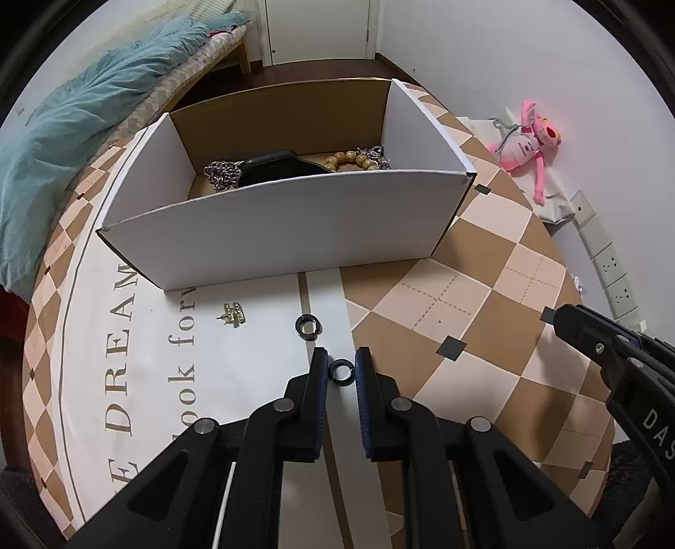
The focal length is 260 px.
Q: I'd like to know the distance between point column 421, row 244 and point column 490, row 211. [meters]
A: Approximately 0.090 meters.
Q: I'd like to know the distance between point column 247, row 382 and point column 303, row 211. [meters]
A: Approximately 0.090 meters.
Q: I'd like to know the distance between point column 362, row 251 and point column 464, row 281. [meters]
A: Approximately 0.069 meters.
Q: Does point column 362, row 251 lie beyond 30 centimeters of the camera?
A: no
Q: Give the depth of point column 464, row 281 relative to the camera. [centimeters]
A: Close to 15.1 centimeters.
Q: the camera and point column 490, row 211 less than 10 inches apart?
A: yes
